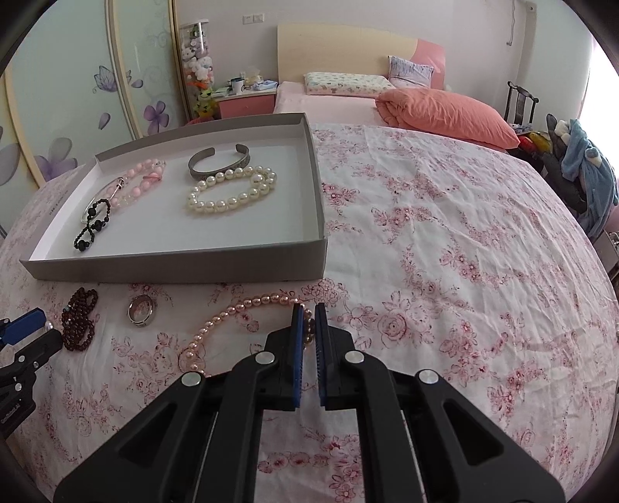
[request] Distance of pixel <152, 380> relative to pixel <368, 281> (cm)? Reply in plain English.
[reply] The distance of pixel <368, 281> from pixel <152, 380> is about 14.3 cm.
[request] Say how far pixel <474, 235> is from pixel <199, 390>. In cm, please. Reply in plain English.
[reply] Pixel <474, 235> and pixel <199, 390> are 21.6 cm apart.
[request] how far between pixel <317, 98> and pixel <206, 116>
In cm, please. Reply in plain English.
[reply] A straight line from pixel <317, 98> to pixel <206, 116> would be 99.7 cm long.
